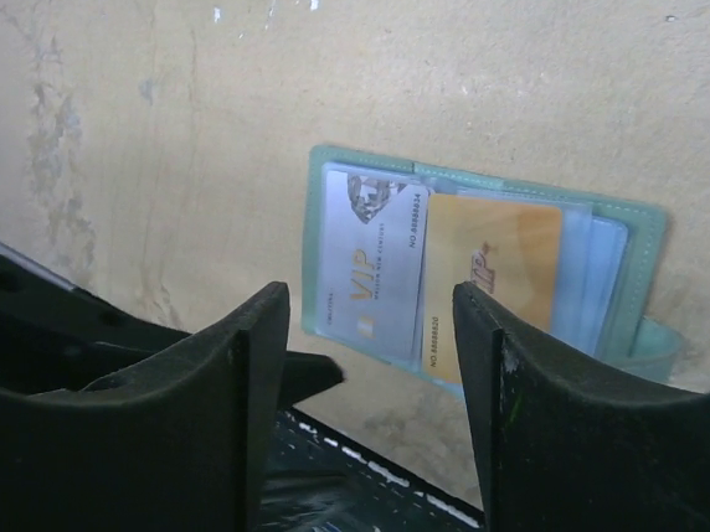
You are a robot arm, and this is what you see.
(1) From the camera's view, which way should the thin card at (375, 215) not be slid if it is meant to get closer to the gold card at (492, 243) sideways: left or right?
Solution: Left
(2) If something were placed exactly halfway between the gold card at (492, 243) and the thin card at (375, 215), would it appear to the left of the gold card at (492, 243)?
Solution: Yes
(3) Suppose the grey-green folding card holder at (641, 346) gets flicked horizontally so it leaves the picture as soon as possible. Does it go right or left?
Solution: Right
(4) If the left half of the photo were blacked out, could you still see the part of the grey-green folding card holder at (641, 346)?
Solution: Yes
